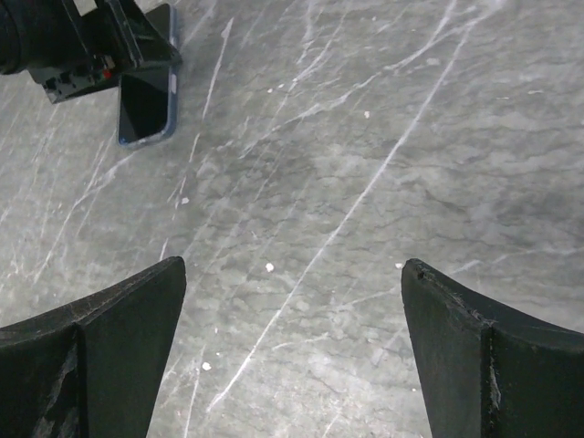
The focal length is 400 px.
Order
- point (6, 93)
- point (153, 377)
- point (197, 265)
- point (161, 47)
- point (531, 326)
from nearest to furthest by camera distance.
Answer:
1. point (531, 326)
2. point (153, 377)
3. point (197, 265)
4. point (161, 47)
5. point (6, 93)

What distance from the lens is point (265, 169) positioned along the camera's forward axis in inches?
12.46

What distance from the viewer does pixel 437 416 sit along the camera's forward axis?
10.8 cm

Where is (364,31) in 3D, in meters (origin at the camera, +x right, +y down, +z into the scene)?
(0.054, -0.139, 0.291)

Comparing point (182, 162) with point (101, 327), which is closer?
point (101, 327)

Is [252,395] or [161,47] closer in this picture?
[252,395]

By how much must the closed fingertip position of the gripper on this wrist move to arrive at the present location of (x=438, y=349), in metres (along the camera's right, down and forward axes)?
(0.040, 0.018, -0.043)

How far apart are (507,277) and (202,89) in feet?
0.986

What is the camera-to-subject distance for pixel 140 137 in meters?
0.398

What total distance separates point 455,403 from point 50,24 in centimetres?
35.0

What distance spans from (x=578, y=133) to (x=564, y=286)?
83 millimetres

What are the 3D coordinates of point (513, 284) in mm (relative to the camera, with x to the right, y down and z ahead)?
(121, 36, 211)

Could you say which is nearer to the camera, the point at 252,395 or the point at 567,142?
the point at 567,142

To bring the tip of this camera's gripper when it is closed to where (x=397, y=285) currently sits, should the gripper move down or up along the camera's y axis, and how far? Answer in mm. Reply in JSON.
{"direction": "down", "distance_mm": 23}

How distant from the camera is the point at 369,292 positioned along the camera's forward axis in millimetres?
253

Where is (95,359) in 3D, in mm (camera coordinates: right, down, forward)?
(-43, 31, 89)

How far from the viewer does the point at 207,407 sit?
30.4cm

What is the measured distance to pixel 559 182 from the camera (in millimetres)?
207

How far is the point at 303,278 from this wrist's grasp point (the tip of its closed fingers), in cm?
13.3

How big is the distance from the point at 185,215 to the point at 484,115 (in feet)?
0.819

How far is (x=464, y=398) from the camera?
0.290 feet

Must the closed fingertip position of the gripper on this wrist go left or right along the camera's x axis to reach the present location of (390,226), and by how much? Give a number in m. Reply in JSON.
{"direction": "right", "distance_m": 0.063}

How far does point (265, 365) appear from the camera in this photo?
0.284m

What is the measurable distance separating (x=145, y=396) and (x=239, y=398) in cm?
19.2

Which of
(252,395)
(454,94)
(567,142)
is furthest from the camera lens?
(252,395)

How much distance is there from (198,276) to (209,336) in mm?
50

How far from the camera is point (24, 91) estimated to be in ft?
1.885
